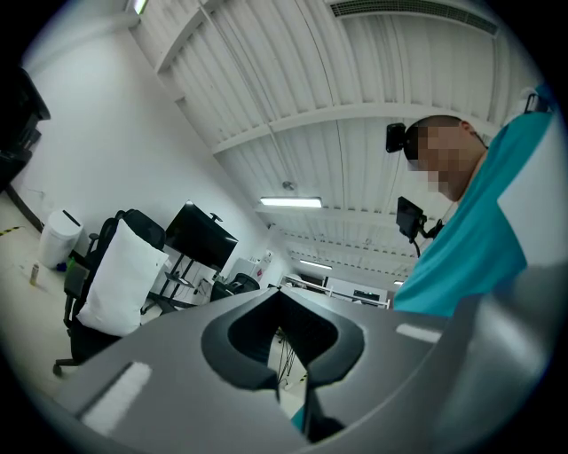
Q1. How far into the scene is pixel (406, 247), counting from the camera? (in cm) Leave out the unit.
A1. 237.7

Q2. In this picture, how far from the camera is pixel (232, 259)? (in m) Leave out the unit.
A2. 2.903

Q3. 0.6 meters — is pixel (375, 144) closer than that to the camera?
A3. Nope.

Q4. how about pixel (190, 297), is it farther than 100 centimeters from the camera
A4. Yep.

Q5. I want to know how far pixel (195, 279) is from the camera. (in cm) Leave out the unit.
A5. 214.9

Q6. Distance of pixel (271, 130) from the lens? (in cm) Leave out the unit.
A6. 140.6

